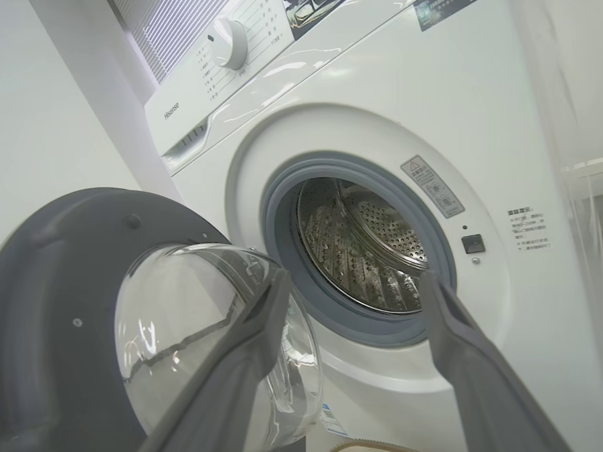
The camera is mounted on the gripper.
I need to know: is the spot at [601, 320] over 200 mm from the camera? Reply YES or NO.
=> YES
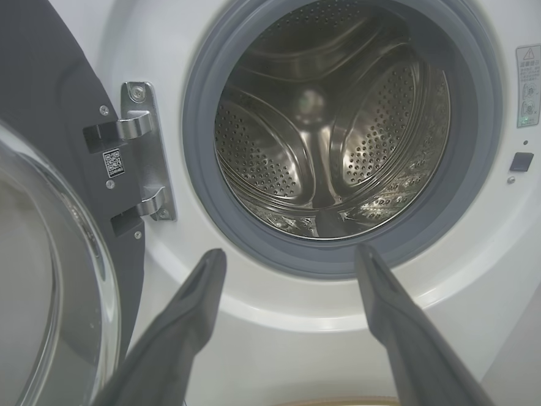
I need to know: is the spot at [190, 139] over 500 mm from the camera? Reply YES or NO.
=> NO
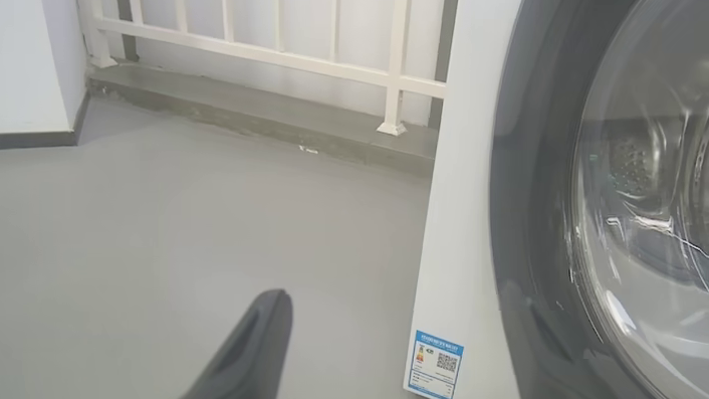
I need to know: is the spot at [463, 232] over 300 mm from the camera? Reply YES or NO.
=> YES
